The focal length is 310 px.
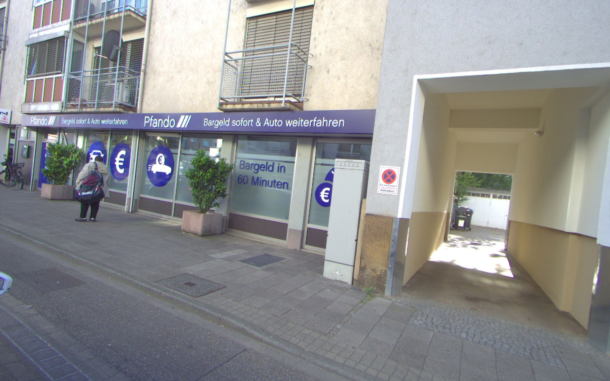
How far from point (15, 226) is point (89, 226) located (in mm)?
1249

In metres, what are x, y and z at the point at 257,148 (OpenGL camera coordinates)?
(-1.38, 1.38, -8.94)

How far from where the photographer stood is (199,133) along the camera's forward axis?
8.34 m

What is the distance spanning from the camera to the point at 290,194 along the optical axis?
23.6 feet

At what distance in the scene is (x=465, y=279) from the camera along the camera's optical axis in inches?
252

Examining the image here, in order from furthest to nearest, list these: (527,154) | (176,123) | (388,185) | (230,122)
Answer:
(527,154) → (176,123) → (230,122) → (388,185)

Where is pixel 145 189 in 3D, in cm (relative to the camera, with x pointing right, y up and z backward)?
(-502, 28, -977)

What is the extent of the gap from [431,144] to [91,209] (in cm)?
796

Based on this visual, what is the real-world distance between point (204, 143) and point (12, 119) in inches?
391

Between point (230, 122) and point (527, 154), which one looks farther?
point (527, 154)

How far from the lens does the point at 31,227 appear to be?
259 inches

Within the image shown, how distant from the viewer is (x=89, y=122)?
10.1 metres

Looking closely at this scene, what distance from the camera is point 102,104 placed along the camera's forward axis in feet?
31.6

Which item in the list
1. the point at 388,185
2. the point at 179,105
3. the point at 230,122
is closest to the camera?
the point at 388,185

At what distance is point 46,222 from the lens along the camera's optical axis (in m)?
7.15

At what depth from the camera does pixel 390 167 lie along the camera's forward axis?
15.2ft

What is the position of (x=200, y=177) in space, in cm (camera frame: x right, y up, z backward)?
(-240, 46, -708)

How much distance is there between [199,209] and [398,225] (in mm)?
4772

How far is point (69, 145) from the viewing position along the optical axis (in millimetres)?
10793

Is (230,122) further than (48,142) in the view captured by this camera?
No

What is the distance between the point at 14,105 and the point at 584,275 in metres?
20.0

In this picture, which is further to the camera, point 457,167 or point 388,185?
point 457,167

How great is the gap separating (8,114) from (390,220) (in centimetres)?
1768
